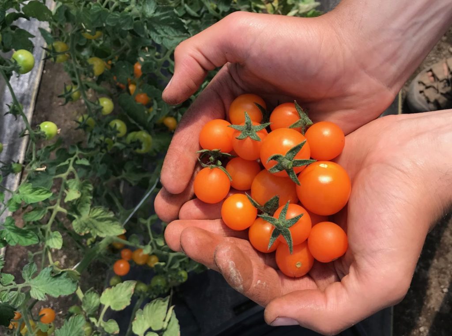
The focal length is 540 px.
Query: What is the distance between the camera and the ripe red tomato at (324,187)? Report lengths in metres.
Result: Roughly 0.286 m
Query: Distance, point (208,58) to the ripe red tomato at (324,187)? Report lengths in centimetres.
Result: Roughly 10.1 cm
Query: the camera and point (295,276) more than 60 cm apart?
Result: No
